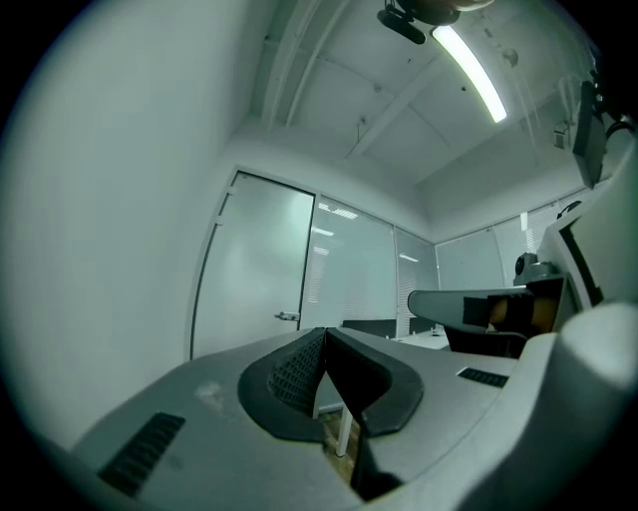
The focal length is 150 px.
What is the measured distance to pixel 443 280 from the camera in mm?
2301

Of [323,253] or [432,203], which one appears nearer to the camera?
[323,253]

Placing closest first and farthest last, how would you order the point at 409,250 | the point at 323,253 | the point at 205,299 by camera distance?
the point at 205,299 → the point at 323,253 → the point at 409,250

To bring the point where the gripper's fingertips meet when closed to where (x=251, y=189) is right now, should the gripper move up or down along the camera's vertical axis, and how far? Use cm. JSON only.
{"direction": "up", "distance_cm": 71.5}

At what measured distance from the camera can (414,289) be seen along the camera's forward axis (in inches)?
78.99

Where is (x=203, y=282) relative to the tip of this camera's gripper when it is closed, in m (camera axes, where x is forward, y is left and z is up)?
(0.919, 0.961, -0.176)

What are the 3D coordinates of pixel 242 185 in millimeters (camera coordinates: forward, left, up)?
(1334, 790, 700)

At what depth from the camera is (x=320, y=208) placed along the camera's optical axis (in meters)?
1.641

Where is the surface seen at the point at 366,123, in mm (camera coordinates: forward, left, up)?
(1749, -661, 1937)

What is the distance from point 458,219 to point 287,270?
300.9 cm

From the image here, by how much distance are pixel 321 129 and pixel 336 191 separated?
3.708 feet

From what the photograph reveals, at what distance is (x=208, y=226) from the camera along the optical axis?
1107 mm

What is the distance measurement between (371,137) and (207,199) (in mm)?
2241

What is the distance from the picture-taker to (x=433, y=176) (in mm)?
2611

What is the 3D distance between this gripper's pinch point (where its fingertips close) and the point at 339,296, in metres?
1.450

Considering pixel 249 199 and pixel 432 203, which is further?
pixel 432 203

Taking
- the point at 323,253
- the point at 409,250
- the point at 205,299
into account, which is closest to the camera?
the point at 205,299

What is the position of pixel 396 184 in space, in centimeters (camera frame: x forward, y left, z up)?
(245.5, -137.6, 129.9)

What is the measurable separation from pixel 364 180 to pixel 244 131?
69.30 inches

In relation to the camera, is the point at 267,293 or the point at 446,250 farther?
the point at 446,250

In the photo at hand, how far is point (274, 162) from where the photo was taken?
1506 mm

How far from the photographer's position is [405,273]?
1.995 metres

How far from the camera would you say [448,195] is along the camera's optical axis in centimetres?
231.8

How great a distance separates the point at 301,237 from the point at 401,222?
1.692 meters

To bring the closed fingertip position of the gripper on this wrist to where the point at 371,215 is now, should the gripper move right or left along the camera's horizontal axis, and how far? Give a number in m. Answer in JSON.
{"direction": "right", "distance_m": 0.668}

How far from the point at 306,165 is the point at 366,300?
1.768m

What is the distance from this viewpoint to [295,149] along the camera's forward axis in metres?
1.673
